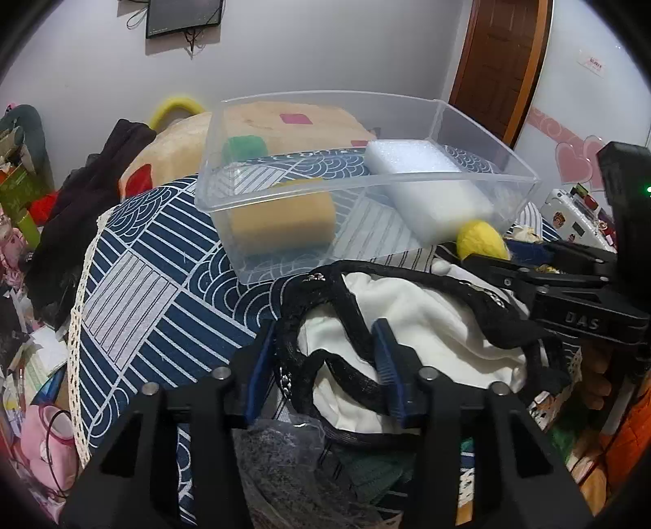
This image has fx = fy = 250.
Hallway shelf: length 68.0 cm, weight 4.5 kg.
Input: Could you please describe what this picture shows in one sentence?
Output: A gripper with dark jaws is held over a bundle of black and white fabric on a cloth-covered surface, with a clear plastic container holding blocks behind it and assorted clutter around.
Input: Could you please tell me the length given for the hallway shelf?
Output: 68.0 cm
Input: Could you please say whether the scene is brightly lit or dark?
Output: The scene is brightly lit.
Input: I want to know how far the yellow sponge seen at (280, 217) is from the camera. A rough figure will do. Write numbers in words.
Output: eleven centimetres
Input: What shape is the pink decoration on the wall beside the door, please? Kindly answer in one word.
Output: Heart
